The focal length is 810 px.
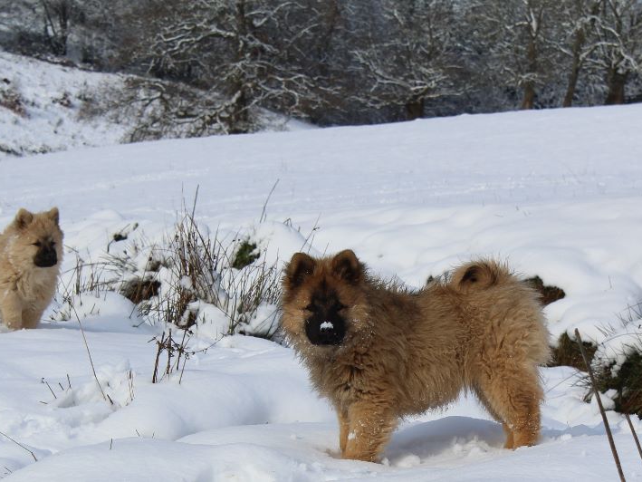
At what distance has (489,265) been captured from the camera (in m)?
4.68

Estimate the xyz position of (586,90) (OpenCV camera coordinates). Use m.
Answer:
(14.93, -8.48, 45.84)

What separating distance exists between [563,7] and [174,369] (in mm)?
37973

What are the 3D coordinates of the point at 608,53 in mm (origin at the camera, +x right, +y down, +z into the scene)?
(13907, -9105, 39479)

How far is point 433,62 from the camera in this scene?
4326cm

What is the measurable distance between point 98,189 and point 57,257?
435 inches

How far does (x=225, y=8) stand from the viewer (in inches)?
1406

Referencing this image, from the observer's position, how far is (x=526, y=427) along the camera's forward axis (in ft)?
14.1

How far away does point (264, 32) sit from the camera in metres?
37.3

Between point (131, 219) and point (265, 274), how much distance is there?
5.19 meters

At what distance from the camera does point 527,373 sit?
439cm

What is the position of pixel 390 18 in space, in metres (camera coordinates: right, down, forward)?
(3.88, -12.37, 45.17)

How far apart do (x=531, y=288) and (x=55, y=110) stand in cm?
3277

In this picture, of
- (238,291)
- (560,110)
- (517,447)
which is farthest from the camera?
(560,110)

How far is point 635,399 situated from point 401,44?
39506 mm

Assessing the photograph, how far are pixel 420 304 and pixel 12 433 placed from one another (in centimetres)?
239

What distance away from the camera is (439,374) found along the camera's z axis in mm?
4449

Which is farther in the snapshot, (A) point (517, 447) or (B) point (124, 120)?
(B) point (124, 120)

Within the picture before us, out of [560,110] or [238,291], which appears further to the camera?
[560,110]

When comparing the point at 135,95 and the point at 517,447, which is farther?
the point at 135,95

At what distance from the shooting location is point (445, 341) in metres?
4.45

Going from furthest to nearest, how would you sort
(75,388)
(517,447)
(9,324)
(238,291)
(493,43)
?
(493,43)
(238,291)
(9,324)
(75,388)
(517,447)

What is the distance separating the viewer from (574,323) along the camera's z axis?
7995 mm
